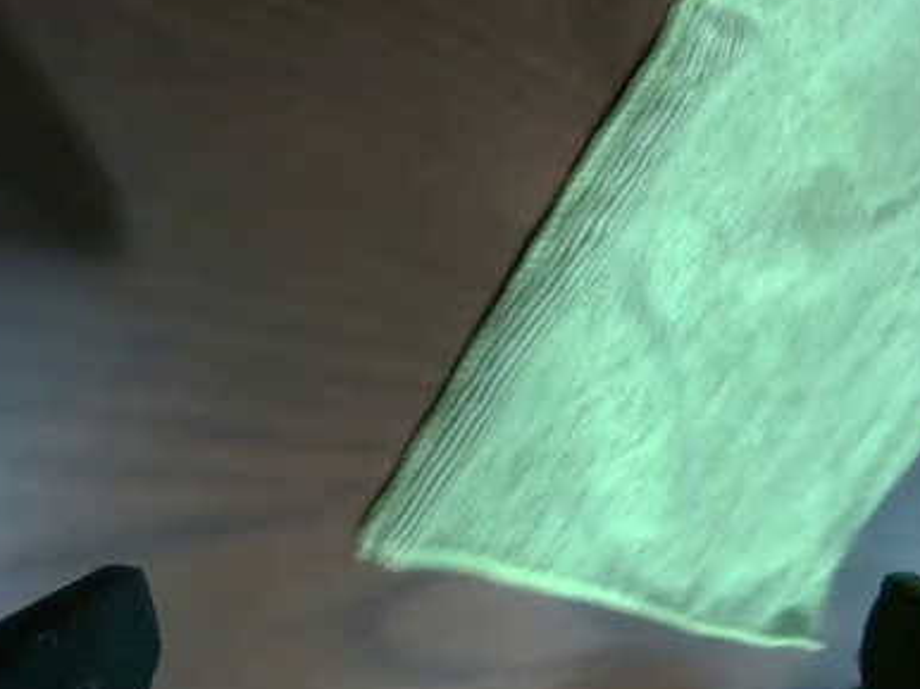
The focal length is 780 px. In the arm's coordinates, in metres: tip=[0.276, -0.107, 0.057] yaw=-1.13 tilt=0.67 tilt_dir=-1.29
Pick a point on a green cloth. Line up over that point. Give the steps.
Green cloth: at (806, 241)
Where the gripper would land: (254, 349)
Error right in the image ≈ 0.180 m
Error up in the image ≈ -0.026 m (measured in the arm's xy plane; from this camera angle, the point appears above the landing spot)
Image right, in the arm's axes = (cos(yaw), sin(yaw)) = (cos(-1.13), sin(-1.13)) = (0.427, -0.904)
Image up, in the arm's axes = (-sin(yaw), cos(yaw)) = (0.904, 0.427)
Move = error right · image right + error up · image up = 0.180 · (0.427, -0.904) + (-0.026) · (0.904, 0.427) = (0.053, -0.174) m
Goal = tip + move = (0.276, -0.107) + (0.053, -0.174) = (0.329, -0.281) m
Distance to move = √(0.053² + (-0.174)²) = 0.182 m
Lined up before moving (within 0.02 m)? 0.182 ≥ 0.02, so no
